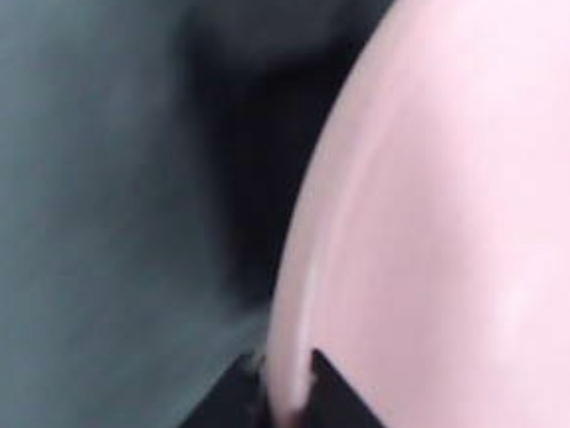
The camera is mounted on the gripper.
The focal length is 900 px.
Operator: Could you work out the distance between the spot at (511, 179) and the spot at (491, 52) (millimetres)?
Robot: 23
Operator: For this image, determine the depth of the spot at (523, 90). In millimetres, please.
Robot: 160
Operator: Quick one: the spot at (511, 179) or the spot at (12, 64), which is farther out from the camera?
Robot: spot at (12, 64)
Operator: How far is the spot at (12, 64) from the spot at (28, 129) (millimetres)?
Robot: 37
Operator: Is the spot at (491, 52) nearer to the camera than the spot at (361, 312), or the other way round?
Robot: spot at (361, 312)
Operator: As seen in the photo, which lies farther from the camera: the spot at (28, 129) or the spot at (470, 88)?
Robot: spot at (28, 129)
